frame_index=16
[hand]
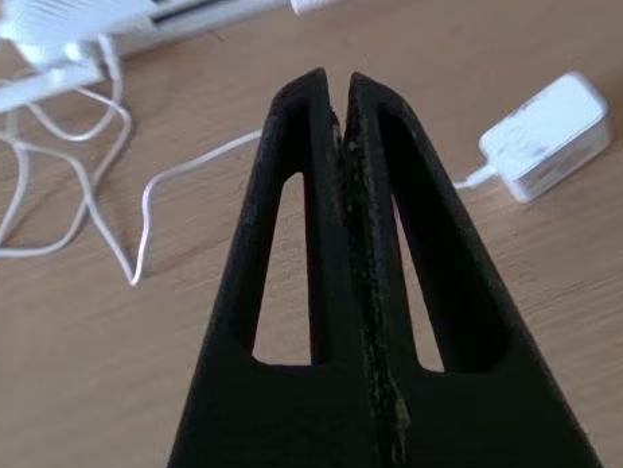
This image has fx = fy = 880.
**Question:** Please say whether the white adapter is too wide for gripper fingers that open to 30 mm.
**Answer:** Yes.

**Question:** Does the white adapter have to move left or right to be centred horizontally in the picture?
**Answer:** Left.

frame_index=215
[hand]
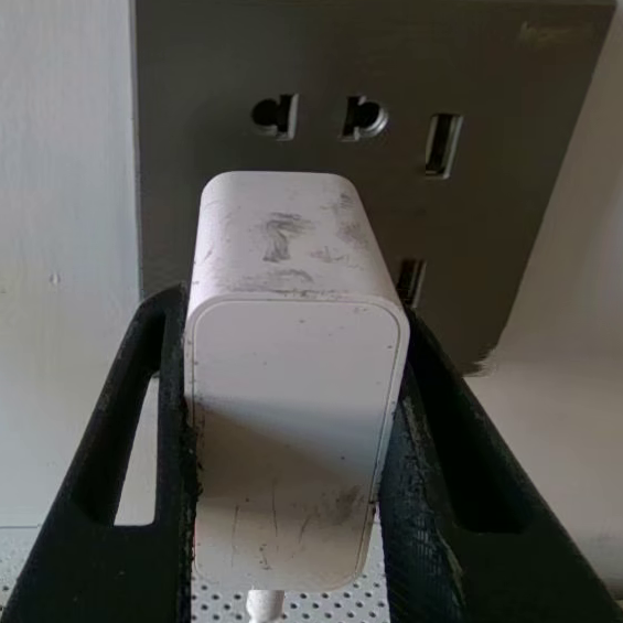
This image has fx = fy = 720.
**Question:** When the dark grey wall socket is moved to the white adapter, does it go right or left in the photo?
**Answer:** Left.

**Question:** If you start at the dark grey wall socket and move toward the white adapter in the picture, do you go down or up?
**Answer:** Down.

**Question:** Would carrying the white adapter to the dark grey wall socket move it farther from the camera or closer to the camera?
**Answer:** Farther.

